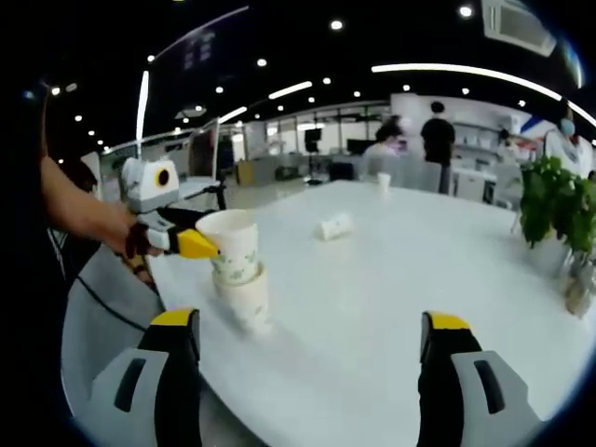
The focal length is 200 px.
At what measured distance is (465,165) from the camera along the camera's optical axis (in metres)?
3.349

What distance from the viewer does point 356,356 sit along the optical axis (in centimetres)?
21.0

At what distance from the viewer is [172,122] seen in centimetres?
438.4

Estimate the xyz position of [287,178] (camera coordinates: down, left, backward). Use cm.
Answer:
(-140.7, 61.6, -570.3)

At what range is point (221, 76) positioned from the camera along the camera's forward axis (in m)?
2.895

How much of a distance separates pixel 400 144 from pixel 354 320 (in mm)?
3135

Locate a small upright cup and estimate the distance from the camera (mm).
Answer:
(383, 183), 982 mm

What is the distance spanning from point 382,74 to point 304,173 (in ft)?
11.764

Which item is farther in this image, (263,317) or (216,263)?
(263,317)

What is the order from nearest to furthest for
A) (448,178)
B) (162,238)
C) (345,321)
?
(162,238) < (345,321) < (448,178)

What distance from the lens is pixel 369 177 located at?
2224 mm

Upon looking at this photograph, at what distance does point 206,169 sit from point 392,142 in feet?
9.415

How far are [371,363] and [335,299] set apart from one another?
0.446 ft

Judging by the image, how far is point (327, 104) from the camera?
17.020 ft

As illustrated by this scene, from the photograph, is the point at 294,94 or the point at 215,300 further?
the point at 294,94

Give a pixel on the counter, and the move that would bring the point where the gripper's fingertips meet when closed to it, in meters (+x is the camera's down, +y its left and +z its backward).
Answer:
(372, 307), offset (0.078, -0.094, -0.162)

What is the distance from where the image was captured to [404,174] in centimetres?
122.8

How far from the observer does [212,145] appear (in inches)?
24.20

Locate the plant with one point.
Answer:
[554,214]

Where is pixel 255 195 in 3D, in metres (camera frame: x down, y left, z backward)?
(-0.737, 1.256, -4.570)
